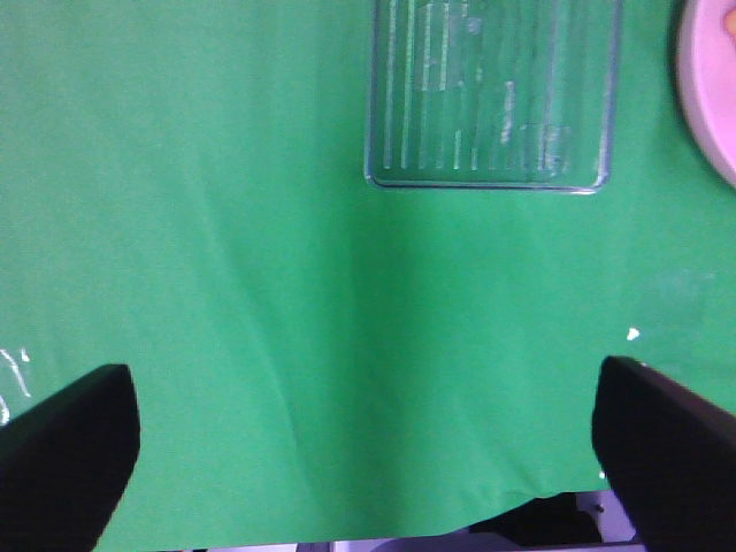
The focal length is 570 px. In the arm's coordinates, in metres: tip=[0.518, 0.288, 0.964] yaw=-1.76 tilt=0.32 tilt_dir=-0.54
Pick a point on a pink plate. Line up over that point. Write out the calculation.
Pink plate: pixel (706, 58)
Going straight down, the gripper lands at: (316, 275)
Offset right in the image: about 0.251 m
Offset up in the image: about 0.142 m
Image right, in the arm's axes = (cos(yaw), sin(yaw)) = (cos(-1.76), sin(-1.76)) = (-0.188, -0.982)
Image up, in the arm's axes = (-sin(yaw), cos(yaw)) = (0.982, -0.188)
Move = offset right * image right + offset up * image up = 0.251 * (-0.188, -0.982) + 0.142 * (0.982, -0.188) = (0.092, -0.273) m
Goal = tip + move = (0.518, 0.288) + (0.092, -0.273) = (0.610, 0.015) m
Length of the move = sqrt(0.092^2 + (-0.273)^2) = 0.288 m
Lined up before moving (within 0.02 m)? 0.288 >= 0.02, so no
